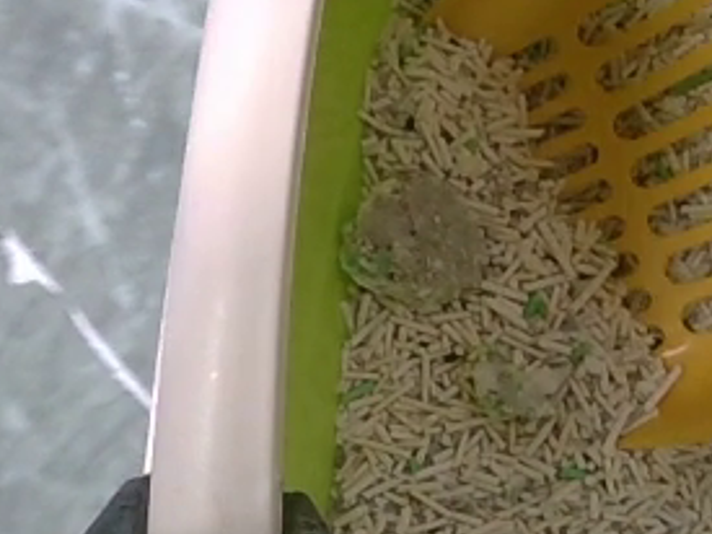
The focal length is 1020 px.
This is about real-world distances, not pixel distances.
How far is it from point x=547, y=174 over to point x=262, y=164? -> Around 13.9 centimeters.
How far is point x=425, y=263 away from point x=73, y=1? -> It's about 16.4 centimeters.
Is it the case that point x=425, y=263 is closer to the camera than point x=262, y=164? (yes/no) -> No.
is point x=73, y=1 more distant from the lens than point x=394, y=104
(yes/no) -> Yes.
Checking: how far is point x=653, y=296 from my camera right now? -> 23.2 centimeters from the camera.
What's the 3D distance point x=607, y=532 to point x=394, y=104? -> Close to 10.8 centimeters.
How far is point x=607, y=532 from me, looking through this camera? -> Roughly 23.0 centimeters from the viewpoint.
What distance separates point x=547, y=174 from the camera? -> Around 23.8 centimeters.
